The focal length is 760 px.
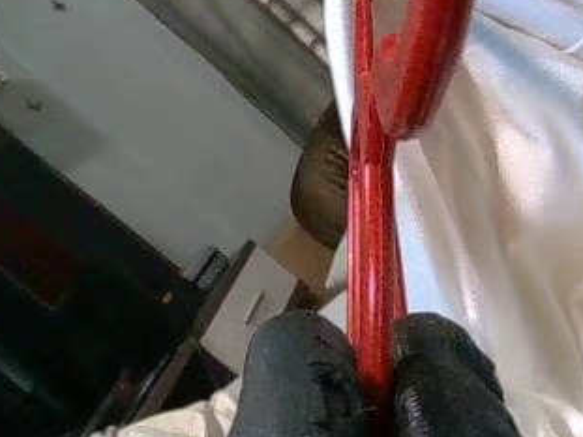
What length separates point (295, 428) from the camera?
0.066m

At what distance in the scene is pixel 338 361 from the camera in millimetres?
80

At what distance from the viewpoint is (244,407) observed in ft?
0.239

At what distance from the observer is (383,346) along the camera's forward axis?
3.46 inches

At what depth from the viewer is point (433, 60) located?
0.238 ft

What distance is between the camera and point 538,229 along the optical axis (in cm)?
23.5
